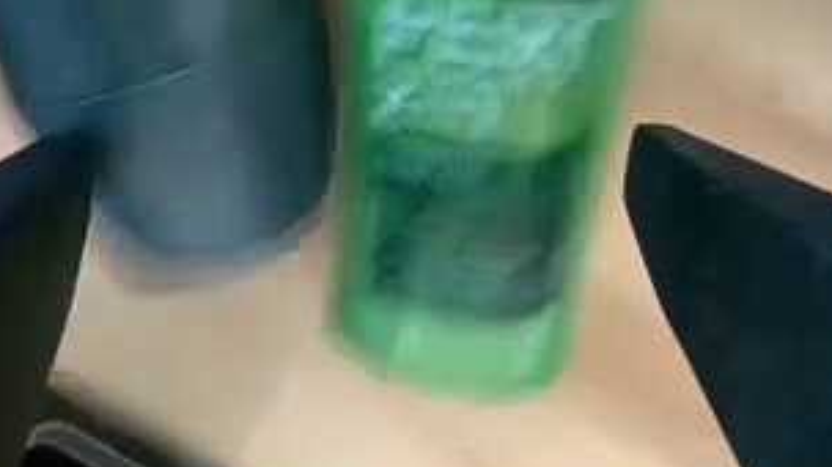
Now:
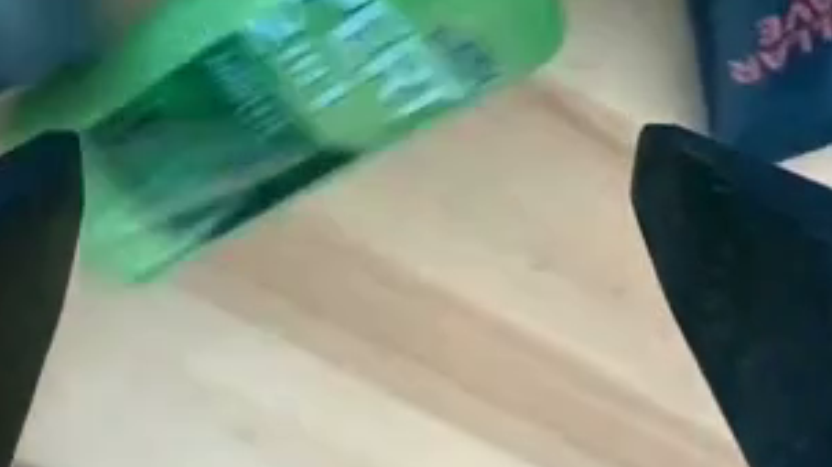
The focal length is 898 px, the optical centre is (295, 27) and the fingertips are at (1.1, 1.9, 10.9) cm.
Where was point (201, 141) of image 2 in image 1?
[439, 225]
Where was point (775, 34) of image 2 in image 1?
out of view
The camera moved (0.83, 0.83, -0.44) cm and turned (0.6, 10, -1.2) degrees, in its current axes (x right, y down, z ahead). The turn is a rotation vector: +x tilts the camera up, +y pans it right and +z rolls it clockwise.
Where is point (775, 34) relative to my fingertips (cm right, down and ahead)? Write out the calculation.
Same point in image 1: out of view, so can't triangulate
Depth by eye ≈ 12.1 cm
Right of the camera = (x − centre x) × depth ÷ focal length = (775 − 295) × 12.1 ÷ 898 = 6.5 cm
Down from the camera = (y − centre y) × depth ÷ focal length = (34 − 27) × 12.1 ÷ 898 = 0.1 cm
Offset = (right, down, depth) − fingertips = (6.5, 0.1, 12.1) − (1.1, 1.9, 10.9) = (5.4, -1.8, 1.2) cm
Between the fingers? no
